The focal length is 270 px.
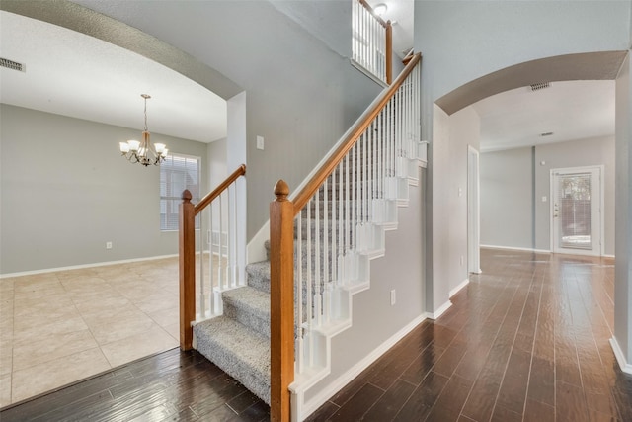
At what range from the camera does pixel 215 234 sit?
5.85 m

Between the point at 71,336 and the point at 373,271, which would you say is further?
the point at 71,336

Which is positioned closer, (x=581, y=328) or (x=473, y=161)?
(x=581, y=328)

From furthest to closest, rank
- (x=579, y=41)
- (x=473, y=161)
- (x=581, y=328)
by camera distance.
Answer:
(x=473, y=161)
(x=581, y=328)
(x=579, y=41)

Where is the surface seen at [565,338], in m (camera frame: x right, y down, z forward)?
(2.14, 1.09, 2.29)

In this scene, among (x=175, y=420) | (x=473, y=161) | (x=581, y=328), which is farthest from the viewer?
(x=473, y=161)

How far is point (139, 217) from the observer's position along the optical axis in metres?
5.71

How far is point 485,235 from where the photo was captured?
25.1 ft

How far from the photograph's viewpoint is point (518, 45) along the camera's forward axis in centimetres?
225

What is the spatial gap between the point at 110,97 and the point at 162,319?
349 centimetres

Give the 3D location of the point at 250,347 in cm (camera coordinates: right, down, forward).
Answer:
(-44, 92, 180)

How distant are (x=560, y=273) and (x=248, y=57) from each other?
5792 mm

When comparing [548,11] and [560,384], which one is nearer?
[560,384]

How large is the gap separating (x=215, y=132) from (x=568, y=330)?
641 cm

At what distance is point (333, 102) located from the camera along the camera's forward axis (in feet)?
11.6

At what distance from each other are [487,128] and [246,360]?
614cm

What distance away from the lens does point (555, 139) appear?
6367 mm

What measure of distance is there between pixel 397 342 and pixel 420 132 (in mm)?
2043

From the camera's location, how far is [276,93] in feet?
9.06

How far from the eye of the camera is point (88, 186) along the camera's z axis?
5.07m

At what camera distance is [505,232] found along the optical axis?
7.34 meters

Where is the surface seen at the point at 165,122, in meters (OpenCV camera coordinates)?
(-2.96, -1.74, 5.23)

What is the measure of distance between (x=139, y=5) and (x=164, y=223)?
5168 mm
